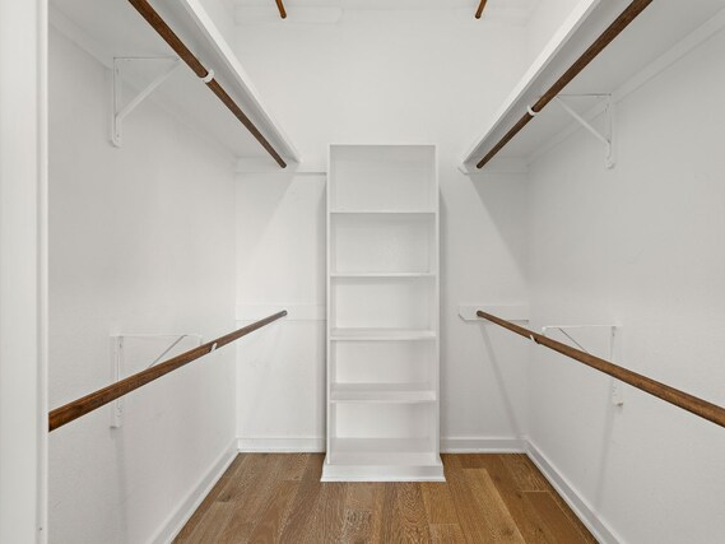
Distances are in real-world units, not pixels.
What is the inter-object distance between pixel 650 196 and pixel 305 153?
1.75 meters

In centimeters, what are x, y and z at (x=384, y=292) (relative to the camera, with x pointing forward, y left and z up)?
(259, -12, -11)

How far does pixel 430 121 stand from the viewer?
2617 mm

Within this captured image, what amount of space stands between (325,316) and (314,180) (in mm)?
758

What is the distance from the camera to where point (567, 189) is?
2040 mm

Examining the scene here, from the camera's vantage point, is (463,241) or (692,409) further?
(463,241)

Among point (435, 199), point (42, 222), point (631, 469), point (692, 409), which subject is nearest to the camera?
point (42, 222)

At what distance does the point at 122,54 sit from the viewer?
1.36 m

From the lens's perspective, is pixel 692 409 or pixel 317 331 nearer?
pixel 692 409

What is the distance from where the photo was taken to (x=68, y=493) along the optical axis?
1217 millimetres

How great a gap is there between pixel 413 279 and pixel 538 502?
3.97ft

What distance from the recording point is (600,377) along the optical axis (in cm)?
172

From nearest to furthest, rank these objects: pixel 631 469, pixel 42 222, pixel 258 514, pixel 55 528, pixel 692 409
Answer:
pixel 42 222
pixel 692 409
pixel 55 528
pixel 631 469
pixel 258 514

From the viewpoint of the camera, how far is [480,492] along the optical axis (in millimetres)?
2082

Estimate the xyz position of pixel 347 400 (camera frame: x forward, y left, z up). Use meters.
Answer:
(2.28, 0.07, -0.62)

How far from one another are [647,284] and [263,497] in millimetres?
1747

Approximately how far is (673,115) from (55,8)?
164cm

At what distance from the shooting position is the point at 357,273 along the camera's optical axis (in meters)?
2.38

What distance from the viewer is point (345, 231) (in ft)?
8.47

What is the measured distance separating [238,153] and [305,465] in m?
1.65

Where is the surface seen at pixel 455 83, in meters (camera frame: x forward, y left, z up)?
(2.60, -0.52, 1.05)

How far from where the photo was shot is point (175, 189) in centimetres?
182

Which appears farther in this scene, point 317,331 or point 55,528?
point 317,331
